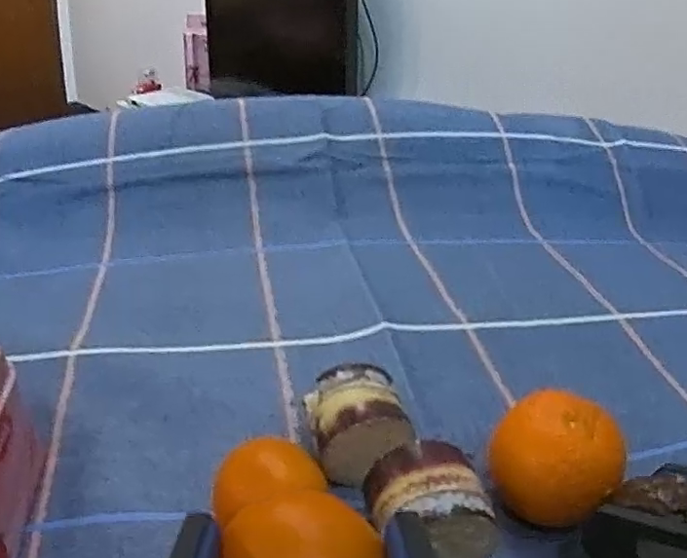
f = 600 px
Prompt: Compared with the point at (50,28), is the point at (165,298) closer to the camera?
Response: Yep.

Prompt: Give me the depth of the point at (622,275). Use cm. Just the number.
Response: 33.8

Prompt: Which is closer to the camera if you compare the point at (451,56) and the point at (187,172)?
Response: point at (187,172)

